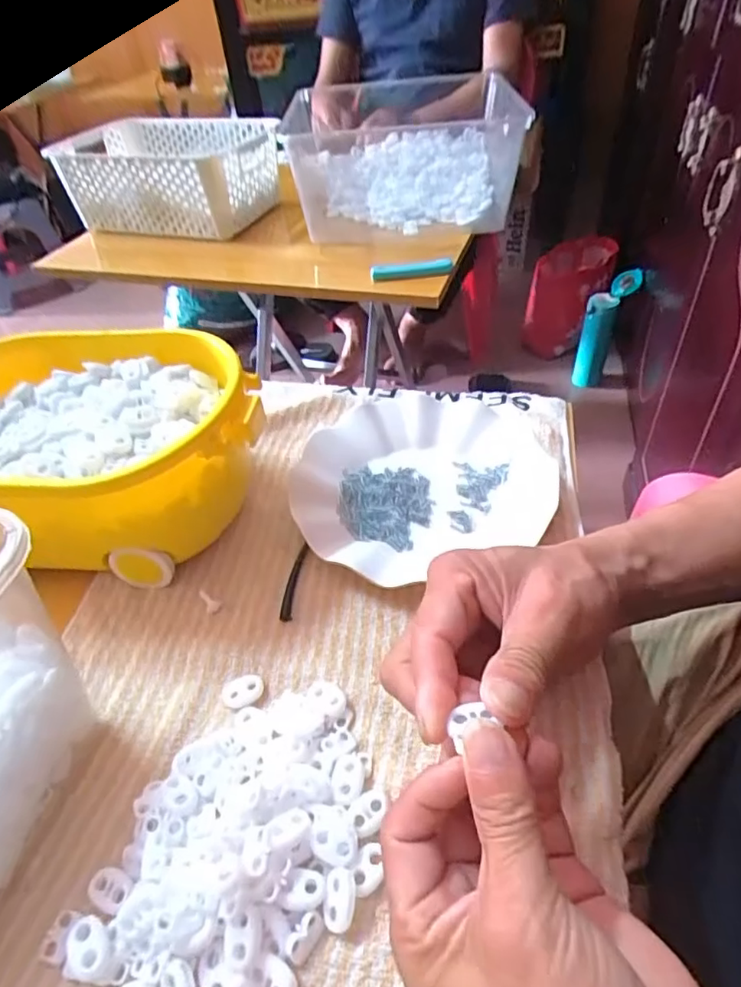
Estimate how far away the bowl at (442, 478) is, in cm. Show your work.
Edges: (288, 489), (561, 489)
Real size ≈ 20.3 cm
Apparent size = 561 − 288 = 273 px
Focal length ≈ 570 px
Depth = focal length × real size ÷ apparent size = 570 × 20.3 ÷ 273 = 42.4 cm
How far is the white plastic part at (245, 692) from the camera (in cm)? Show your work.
Edges: (221, 692), (264, 692)
Real size ≈ 2.4 cm
Apparent size = 264 − 221 = 43 px
Depth = focal length × real size ÷ apparent size = 570 × 2.4 ÷ 43 = 31.8 cm
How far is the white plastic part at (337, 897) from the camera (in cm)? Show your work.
Edges: (343, 867), (335, 934)
Real size ≈ 2.9 cm
Apparent size = √((343 − 335)² + (934 − 867)²) = 67 px
Depth = focal length × real size ÷ apparent size = 570 × 2.9 ÷ 67 = 24.7 cm
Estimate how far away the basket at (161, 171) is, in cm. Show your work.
Edges: (45, 156), (278, 159)
Real size ≈ 36.0 cm
Apparent size = √((278 − 45)² + (159 − 156)²) = 233 px
Depth = focal length × real size ÷ apparent size = 570 × 36.0 ÷ 233 = 88.1 cm
